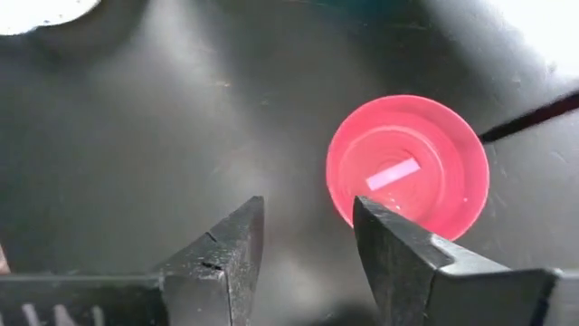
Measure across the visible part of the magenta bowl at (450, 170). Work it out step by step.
Physical span: about 12.0 cm
Opposite edges: (327, 152), (488, 175)
Apparent span = sqrt((488 - 327)^2 + (175 - 152)^2) = 163 px
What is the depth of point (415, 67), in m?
0.277
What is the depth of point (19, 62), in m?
0.328
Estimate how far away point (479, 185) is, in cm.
21.9
